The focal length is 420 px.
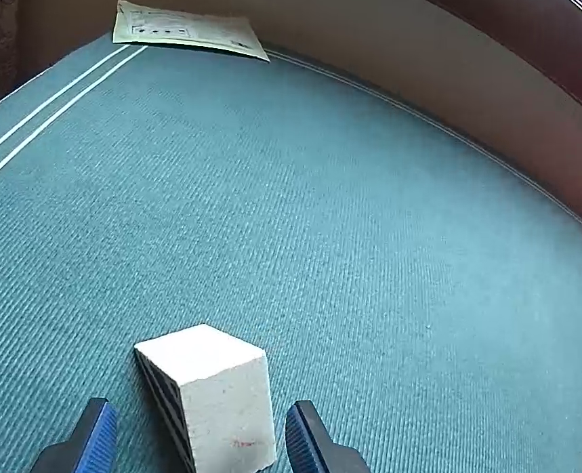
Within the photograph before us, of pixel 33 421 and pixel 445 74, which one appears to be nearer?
pixel 33 421

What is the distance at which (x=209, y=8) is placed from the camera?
433 millimetres

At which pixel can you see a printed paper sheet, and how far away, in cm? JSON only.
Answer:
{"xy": [188, 30], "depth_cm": 36.4}

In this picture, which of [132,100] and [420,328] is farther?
[132,100]

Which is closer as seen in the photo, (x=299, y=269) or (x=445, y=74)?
(x=299, y=269)

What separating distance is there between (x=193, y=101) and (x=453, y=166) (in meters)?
0.236

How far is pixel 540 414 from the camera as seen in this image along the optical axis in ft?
0.636

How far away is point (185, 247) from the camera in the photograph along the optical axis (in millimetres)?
179

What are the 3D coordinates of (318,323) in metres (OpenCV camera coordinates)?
(0.012, 0.037, 0.177)

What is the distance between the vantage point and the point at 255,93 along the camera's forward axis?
317mm

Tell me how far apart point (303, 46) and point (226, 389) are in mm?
434

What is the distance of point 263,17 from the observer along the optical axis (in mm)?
437

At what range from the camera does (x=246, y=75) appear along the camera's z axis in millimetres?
338

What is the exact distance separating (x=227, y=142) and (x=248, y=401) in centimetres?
17.3

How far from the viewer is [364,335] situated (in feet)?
0.598

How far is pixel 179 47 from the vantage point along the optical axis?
344 mm

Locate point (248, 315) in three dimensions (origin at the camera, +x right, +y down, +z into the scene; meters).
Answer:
(-0.017, 0.032, 0.166)

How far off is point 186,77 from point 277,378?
0.243 meters
